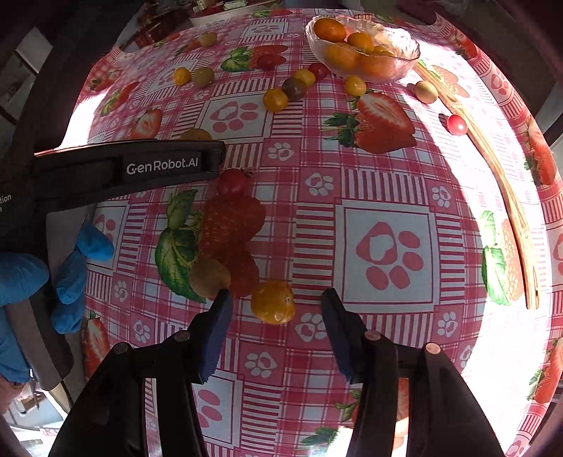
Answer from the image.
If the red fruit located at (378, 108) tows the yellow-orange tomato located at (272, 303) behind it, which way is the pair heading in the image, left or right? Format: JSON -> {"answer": "right"}
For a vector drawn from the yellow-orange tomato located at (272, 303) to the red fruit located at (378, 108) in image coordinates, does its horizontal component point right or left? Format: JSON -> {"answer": "right"}
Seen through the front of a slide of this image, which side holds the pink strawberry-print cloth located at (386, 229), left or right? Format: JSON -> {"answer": "right"}
